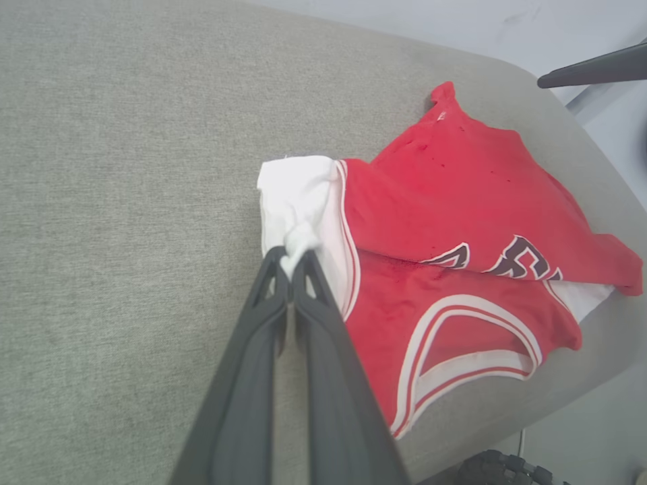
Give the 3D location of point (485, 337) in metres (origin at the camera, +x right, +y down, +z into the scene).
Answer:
(0.129, 0.075, 0.271)

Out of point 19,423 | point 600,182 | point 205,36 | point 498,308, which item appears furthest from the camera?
point 600,182

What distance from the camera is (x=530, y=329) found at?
28.9cm

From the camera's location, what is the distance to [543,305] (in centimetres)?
29.5

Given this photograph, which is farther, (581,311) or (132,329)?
(581,311)

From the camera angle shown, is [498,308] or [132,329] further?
[498,308]

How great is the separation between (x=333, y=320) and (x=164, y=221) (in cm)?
17.4

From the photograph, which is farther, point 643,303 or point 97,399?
point 643,303

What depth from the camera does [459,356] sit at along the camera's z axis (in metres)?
0.259

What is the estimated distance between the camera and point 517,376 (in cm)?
28.2

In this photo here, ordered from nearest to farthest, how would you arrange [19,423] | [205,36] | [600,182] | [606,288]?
[19,423]
[205,36]
[606,288]
[600,182]

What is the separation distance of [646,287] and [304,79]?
0.477 m

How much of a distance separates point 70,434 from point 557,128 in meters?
0.647

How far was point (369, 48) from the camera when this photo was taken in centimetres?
41.2

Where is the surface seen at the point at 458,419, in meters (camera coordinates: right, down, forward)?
(0.100, 0.132, 0.252)

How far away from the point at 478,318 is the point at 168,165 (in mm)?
265

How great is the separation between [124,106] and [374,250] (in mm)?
217

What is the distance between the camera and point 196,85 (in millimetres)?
274

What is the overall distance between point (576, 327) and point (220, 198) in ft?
1.044

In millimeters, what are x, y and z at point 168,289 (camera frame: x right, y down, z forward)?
(-93, 28, 193)

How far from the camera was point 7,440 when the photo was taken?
5.60 inches

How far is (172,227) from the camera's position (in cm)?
21.0

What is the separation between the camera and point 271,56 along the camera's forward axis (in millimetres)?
332
